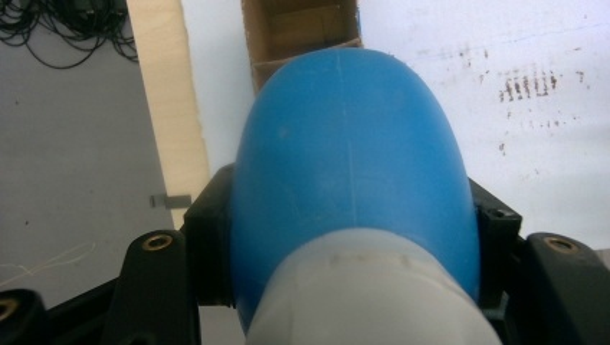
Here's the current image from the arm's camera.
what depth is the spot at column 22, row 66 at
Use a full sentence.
The spot at column 22, row 66 lies at roughly 45.4 inches from the camera.

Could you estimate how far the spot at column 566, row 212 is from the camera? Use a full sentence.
The range from the camera to the spot at column 566, row 212 is 17.0 inches.

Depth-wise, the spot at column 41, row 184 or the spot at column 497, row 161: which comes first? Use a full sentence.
Checking the spot at column 41, row 184 against the spot at column 497, row 161, the one with less depth is the spot at column 497, row 161.

